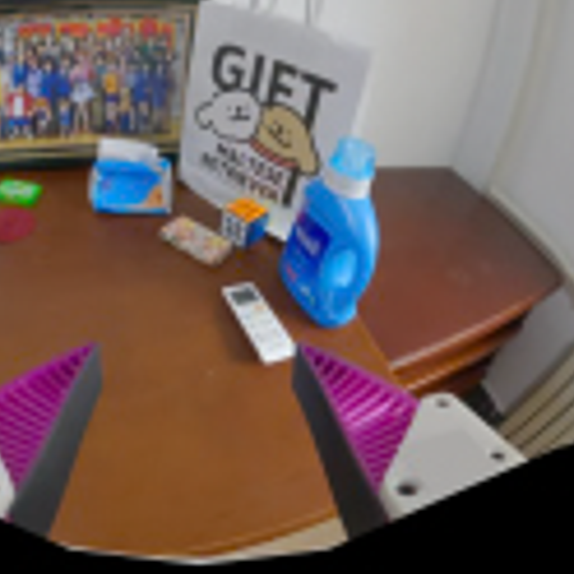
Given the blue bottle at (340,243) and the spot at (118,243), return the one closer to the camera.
The blue bottle at (340,243)
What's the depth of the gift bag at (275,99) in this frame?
545 mm
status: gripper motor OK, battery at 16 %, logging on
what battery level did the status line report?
The battery was reported at 16 %.
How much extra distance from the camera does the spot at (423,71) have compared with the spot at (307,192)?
490 mm
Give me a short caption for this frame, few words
Gripper over a cluttered wooden desk
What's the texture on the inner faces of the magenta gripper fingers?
The magenta parts have a row of parallel ribs.
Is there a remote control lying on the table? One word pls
Yes
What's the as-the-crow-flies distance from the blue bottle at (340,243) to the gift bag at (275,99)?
236 mm
